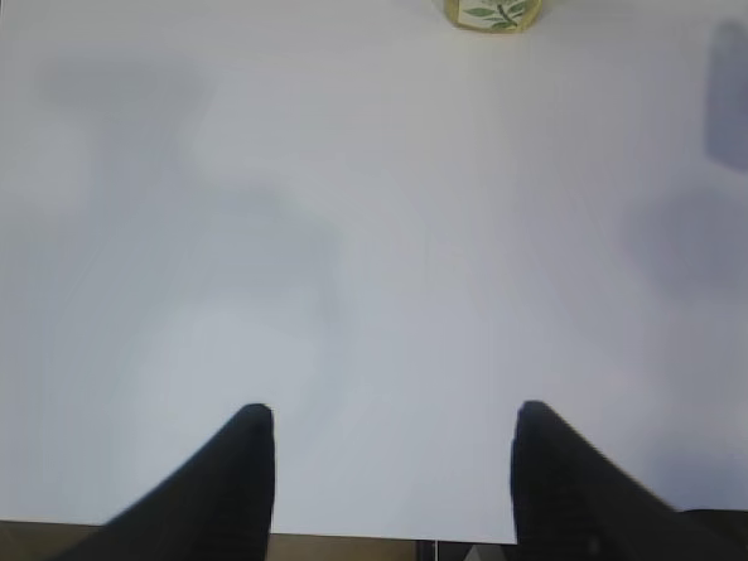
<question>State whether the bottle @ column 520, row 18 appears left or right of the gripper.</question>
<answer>right</answer>
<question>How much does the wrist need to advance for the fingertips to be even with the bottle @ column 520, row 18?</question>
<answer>311 mm</answer>
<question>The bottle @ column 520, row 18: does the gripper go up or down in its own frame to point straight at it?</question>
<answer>up</answer>
